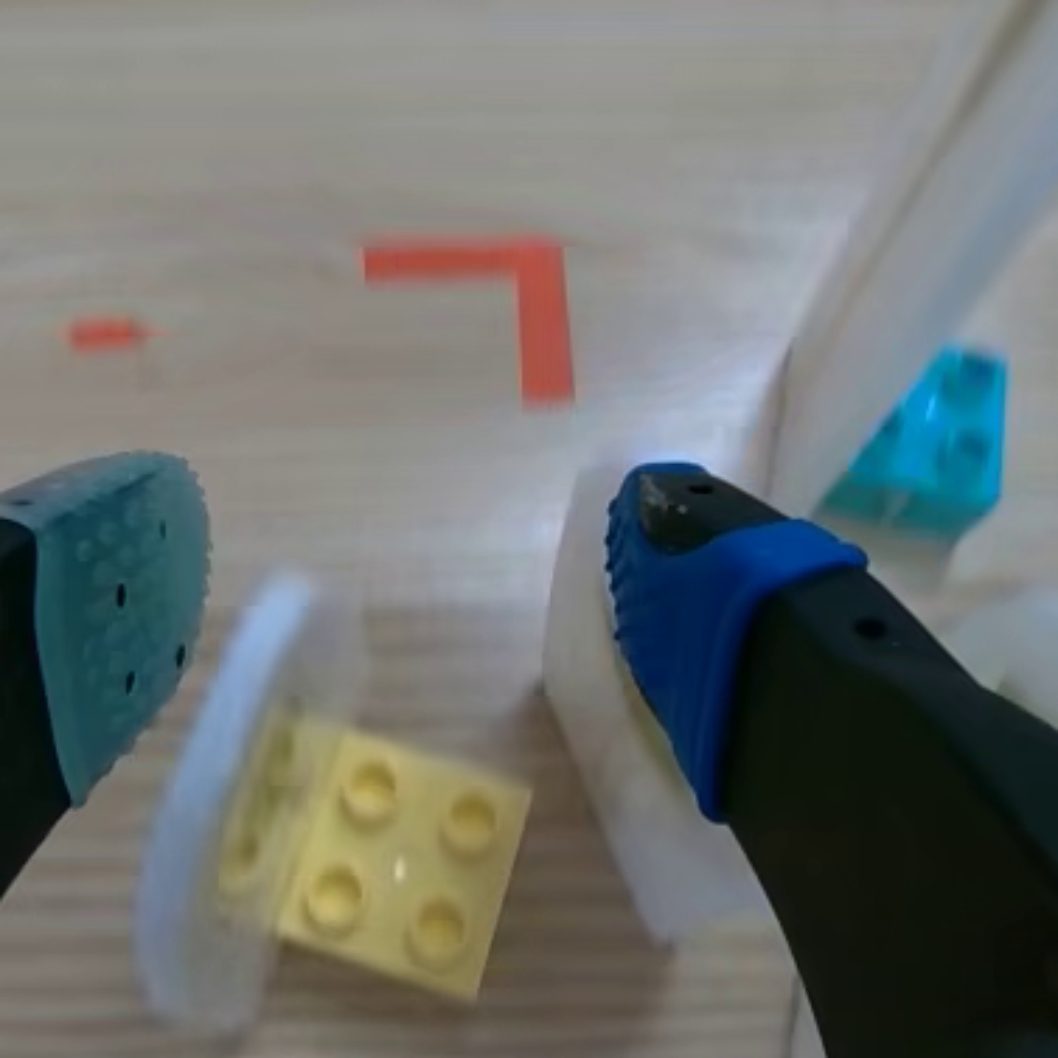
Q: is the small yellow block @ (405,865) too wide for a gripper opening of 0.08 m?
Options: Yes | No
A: No
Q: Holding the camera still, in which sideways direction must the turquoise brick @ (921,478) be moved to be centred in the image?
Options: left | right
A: left
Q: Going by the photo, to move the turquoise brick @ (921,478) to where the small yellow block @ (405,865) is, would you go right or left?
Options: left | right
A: left
